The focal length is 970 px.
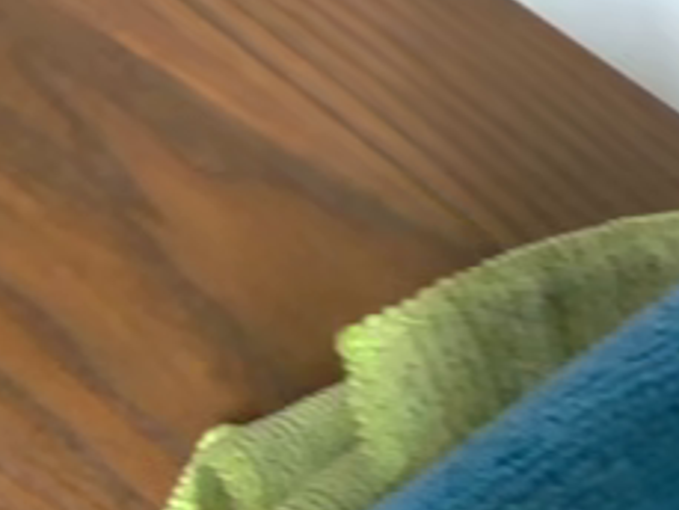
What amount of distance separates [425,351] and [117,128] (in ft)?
0.361

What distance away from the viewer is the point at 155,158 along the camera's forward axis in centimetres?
22.0

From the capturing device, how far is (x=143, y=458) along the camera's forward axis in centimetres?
19.4

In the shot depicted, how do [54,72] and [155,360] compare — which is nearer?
[155,360]

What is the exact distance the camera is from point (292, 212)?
0.221m

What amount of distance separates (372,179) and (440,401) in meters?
0.099

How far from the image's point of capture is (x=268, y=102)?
23.1cm

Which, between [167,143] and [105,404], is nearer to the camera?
[105,404]

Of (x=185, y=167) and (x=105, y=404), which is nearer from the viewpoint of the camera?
(x=105, y=404)

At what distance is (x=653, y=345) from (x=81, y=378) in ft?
0.401

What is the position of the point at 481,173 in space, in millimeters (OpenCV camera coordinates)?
(34, -19, 235)

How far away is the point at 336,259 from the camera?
0.219 meters

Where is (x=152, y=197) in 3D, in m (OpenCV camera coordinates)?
(-0.042, -0.012, 0.216)

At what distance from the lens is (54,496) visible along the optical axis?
0.615 feet

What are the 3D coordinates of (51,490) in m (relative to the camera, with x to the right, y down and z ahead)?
(-0.057, 0.047, 0.188)

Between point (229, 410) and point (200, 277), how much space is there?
3.0 centimetres

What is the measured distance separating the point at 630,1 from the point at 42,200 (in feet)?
0.537

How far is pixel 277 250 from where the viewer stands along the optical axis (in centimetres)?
21.7

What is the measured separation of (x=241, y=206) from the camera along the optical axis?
0.719ft

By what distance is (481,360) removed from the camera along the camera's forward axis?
141mm

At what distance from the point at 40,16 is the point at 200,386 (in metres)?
0.096
